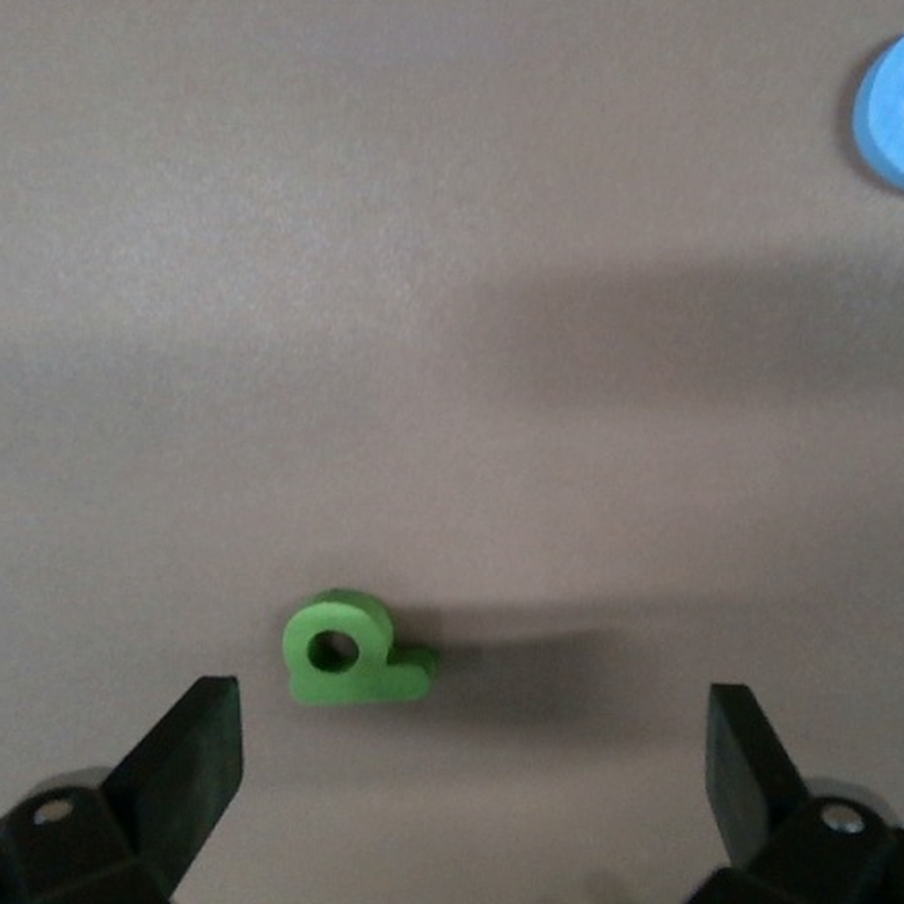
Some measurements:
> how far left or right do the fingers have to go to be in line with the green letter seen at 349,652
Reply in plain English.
About 1.2 inches to the left, I think.
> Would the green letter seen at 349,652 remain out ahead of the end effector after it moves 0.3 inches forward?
yes
